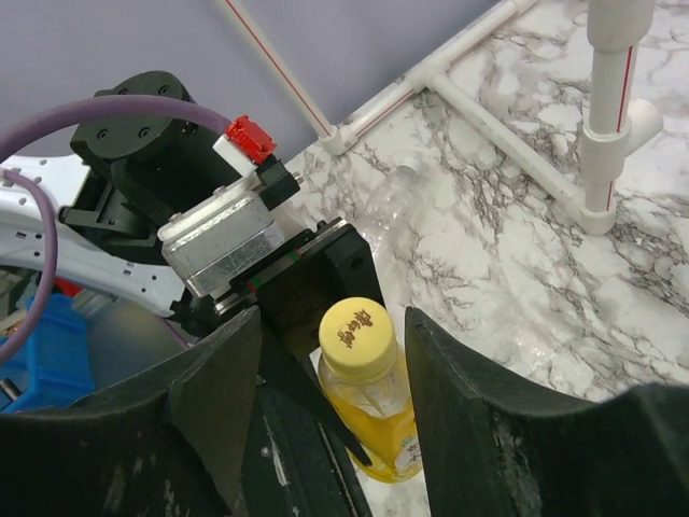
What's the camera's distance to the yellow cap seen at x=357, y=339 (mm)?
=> The depth is 167 mm.
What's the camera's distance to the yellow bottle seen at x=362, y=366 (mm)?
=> The depth is 161 mm.
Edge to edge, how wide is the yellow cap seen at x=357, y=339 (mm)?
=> About 29 mm, judging by the image.
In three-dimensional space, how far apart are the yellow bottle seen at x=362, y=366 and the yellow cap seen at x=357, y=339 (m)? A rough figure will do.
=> Best guess: 0.01 m.
